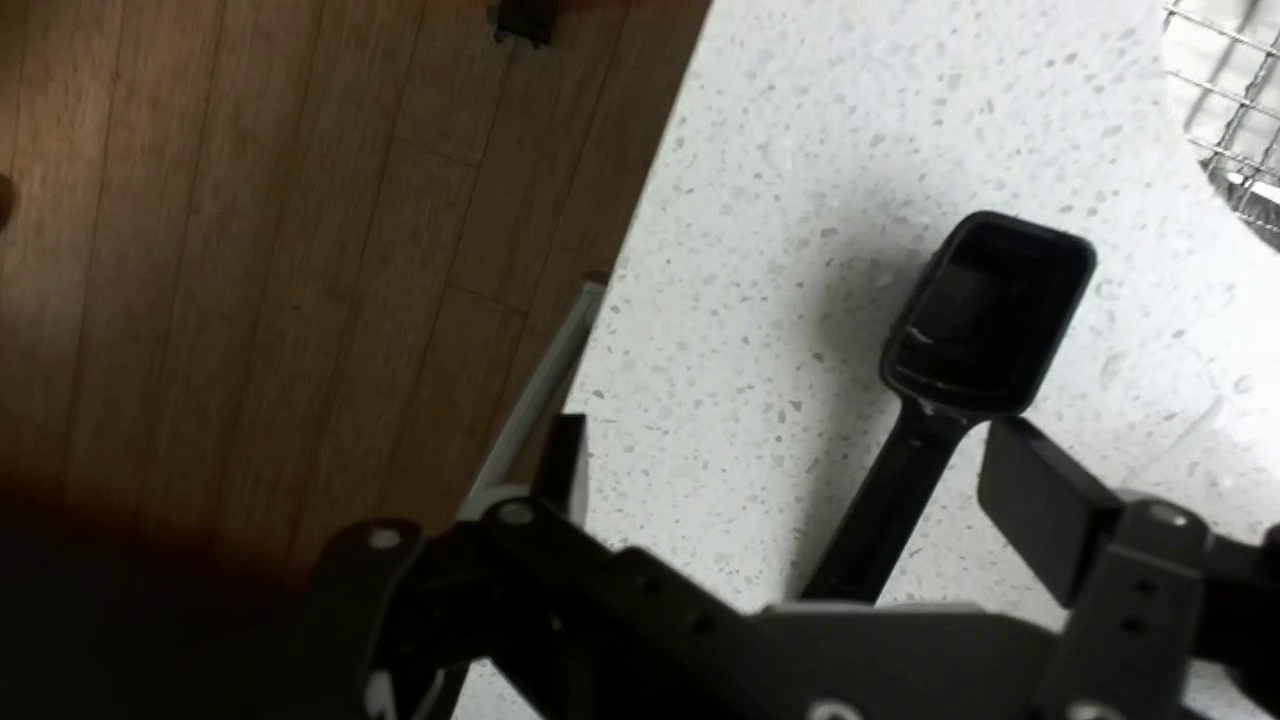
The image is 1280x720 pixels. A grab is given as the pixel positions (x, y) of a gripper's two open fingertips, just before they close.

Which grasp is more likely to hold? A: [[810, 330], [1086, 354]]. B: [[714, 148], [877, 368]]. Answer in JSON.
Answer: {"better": "A", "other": "finger_hits_object"}

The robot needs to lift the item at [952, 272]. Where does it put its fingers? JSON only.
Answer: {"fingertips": [[842, 402], [980, 437]]}

